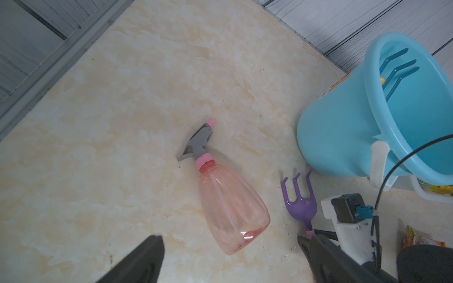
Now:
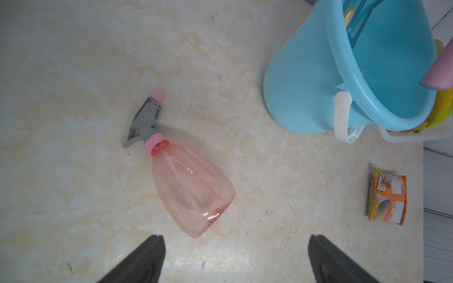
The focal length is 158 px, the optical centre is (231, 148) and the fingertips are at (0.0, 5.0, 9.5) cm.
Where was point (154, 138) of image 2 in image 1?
[205, 157]
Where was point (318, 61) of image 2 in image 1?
[356, 113]
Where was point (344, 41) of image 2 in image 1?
[381, 99]
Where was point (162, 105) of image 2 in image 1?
[213, 131]
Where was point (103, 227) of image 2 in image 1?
[145, 228]
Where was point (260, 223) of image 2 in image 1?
[284, 260]
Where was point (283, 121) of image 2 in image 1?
[314, 161]
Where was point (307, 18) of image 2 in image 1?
[345, 79]
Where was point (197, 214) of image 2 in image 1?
[235, 231]
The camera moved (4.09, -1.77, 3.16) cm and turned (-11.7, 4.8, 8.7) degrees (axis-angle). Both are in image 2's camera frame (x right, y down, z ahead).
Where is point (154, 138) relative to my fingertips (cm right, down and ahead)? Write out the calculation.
Match in image 1: (205, 157)
Lens distortion: small
Without the rotation = (205, 157) rotated by (11.7, -4.8, -8.7) degrees = (190, 130)
Parallax in x = 190 − 154 = 36 px
Pixels from centre = 190 − 231 = -41 px
Depth = (focal length × move right − pixels from centre × move ahead) ÷ parallax = (158 × 4.09 − (-41) × 3.16) ÷ 36 = (646.22 − (-129.56)) ÷ 36 = 775.78 ÷ 36 = 21.5 cm
Right of the camera = (x − centre x) × depth ÷ focal length = (154 − 231) × 21.5 ÷ 158 = -10.5 cm
Down from the camera = (y − centre y) × depth ÷ focal length = (138 − 148) × 21.5 ÷ 158 = -1.4 cm
Offset = (right, down, depth) − fingertips = (-10.5, -1.4, 21.5) − (0.0, 5.0, 9.5) = (-10.5, -6.4, 12.0) cm
Would closing now pinch that exact spot? no
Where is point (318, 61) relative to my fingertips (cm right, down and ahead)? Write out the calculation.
Match in image 1: (356, 113)
Lens distortion: small
Without the rotation = (356, 113) rotated by (11.7, -4.8, -8.7) degrees = (335, 62)
Parallax in x = 335 − 318 = 17 px
Pixels from centre = 335 − 231 = 104 px
Depth = (focal length × move right − pixels from centre × move ahead) ÷ parallax = (158 × 4.09 − 104 × 3.16) ÷ 17 = (646.22 − 328.64) ÷ 17 = 317.58 ÷ 17 = 18.7 cm
Right of the camera ≈ 10.4 cm
Down from the camera ≈ -9.8 cm
Offset = (right, down, depth) − fingertips = (10.4, -9.8, 18.7) − (0.0, 5.0, 9.5) = (10.4, -14.8, 9.2) cm
Would closing now pinch that exact spot? no
